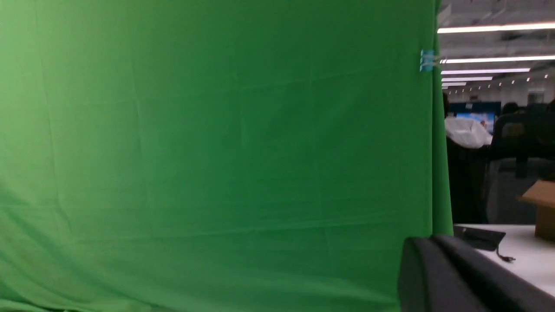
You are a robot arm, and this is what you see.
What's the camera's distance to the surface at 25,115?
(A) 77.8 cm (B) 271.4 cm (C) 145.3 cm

(A)

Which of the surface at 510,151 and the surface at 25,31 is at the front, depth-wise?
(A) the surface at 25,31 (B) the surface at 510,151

(A)

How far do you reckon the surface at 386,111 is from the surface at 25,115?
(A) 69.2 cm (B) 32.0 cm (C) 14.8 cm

(A)

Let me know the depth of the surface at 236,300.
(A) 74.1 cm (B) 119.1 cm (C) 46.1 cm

(A)

